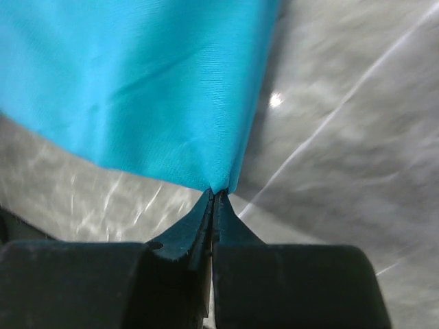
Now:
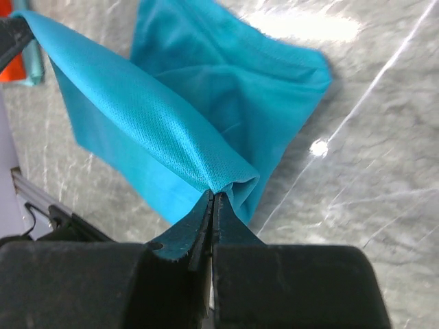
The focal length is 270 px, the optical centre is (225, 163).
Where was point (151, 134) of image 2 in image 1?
moved
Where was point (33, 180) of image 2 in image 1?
out of view
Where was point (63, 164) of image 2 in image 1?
out of view
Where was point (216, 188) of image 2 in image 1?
moved
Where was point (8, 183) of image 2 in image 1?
out of view
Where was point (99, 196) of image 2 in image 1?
out of view
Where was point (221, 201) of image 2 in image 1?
on the gripper
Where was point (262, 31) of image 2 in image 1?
out of view
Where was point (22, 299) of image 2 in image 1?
on the gripper
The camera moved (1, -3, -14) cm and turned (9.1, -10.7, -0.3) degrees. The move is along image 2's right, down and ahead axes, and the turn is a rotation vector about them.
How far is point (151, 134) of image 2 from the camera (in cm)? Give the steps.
Match in image 1: it moved, so can't triangulate
Depth ~ 15.9 cm
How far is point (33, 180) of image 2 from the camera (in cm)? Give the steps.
Match in image 1: out of view, so can't triangulate
Depth ~ 61.1 cm
